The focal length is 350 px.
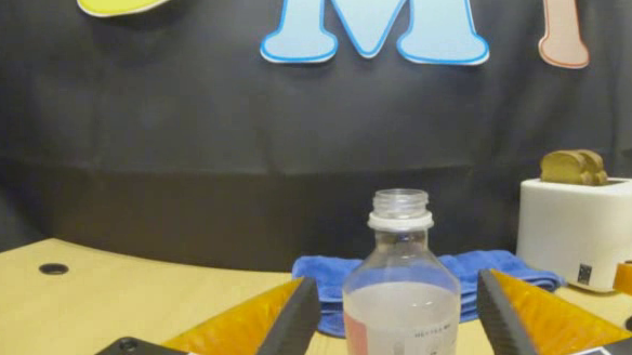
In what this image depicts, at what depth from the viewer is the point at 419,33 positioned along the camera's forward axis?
0.495 meters

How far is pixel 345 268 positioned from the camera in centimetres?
49.6

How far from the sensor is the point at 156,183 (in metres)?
0.544

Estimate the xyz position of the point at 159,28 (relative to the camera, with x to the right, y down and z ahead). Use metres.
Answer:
(-0.298, -0.284, 0.528)

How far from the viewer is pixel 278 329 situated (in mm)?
104

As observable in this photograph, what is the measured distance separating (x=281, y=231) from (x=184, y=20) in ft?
1.436

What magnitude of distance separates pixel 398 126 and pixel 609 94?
0.460m

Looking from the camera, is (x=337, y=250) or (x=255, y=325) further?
(x=337, y=250)

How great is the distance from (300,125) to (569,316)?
0.471 meters

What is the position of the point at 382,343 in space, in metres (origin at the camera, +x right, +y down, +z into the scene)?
(0.030, 0.104, 0.167)

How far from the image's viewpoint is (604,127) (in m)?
0.491

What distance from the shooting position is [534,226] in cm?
43.2

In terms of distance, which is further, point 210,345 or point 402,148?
point 402,148

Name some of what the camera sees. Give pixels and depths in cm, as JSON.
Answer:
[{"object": "folded blue towel", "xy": [504, 261], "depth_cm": 43.4}, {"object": "bottle", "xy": [400, 337], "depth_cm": 16.3}, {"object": "white toaster", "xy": [584, 229], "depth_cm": 33.4}]

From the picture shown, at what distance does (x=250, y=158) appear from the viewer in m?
0.527

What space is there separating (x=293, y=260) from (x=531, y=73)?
546 millimetres

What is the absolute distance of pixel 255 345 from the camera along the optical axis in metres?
0.092

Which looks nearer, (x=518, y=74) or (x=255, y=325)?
(x=255, y=325)
